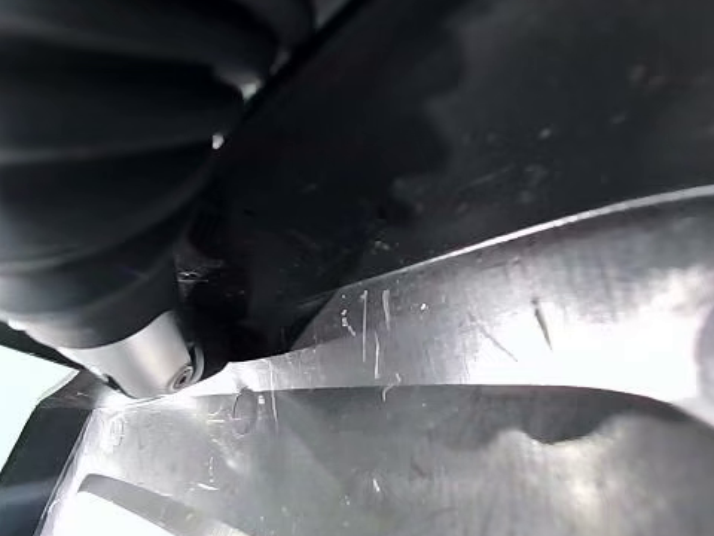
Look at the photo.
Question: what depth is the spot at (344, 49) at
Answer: That's 7.8 cm.

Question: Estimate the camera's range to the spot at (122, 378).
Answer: Around 12.2 cm.

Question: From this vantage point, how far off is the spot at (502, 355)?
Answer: Its depth is about 11.8 cm.

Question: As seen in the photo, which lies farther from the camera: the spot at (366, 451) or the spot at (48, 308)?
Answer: The spot at (366, 451) lies farther out.

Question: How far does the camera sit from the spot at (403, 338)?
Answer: 13.1 cm from the camera.

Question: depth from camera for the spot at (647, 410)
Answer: The spot at (647, 410) sits about 10.0 cm away.

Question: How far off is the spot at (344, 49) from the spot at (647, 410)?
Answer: The distance is about 9.3 cm.

